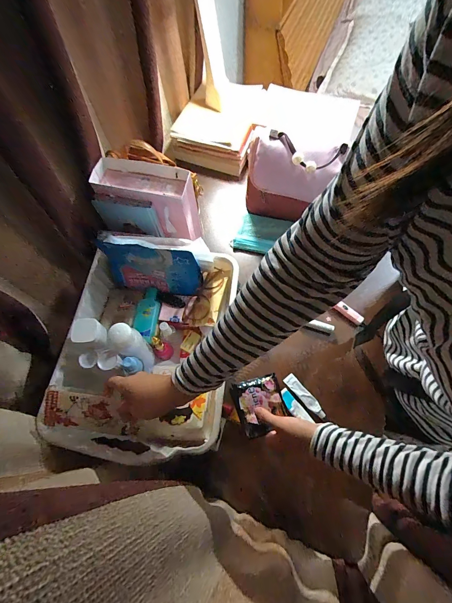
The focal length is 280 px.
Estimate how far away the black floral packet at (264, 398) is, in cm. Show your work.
Opposite edges: (248, 380), (267, 434)
Actual size ≈ 9.7 cm
Size in the image = √((267 - 248)² + (434 - 380)²) = 57 px
Depth = focal length × actual size / size in the image = 280 × 9.7 / 57 = 47.6 cm
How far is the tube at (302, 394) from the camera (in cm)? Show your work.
Opposite edges: (285, 377), (326, 421)
Actual size ≈ 12.2 cm
Size in the image = √((326 - 285)² + (421 - 377)²) = 60 px
Depth = focal length × actual size / size in the image = 280 × 12.2 / 60 = 56.9 cm
